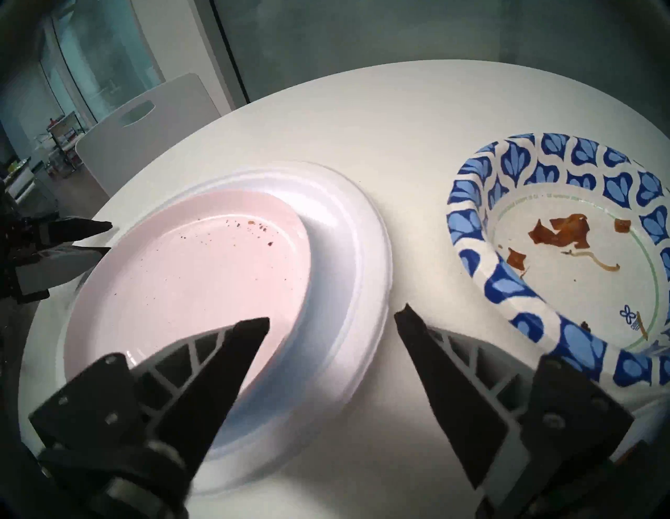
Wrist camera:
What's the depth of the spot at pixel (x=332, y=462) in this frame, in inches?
~4.0 in
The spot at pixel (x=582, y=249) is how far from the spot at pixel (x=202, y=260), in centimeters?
~26.4 cm
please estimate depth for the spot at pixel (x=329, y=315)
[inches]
~5.4 in
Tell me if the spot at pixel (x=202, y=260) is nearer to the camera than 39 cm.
Yes
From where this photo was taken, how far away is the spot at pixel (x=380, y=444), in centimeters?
~10.2 cm
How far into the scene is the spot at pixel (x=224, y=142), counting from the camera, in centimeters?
~35.5 cm
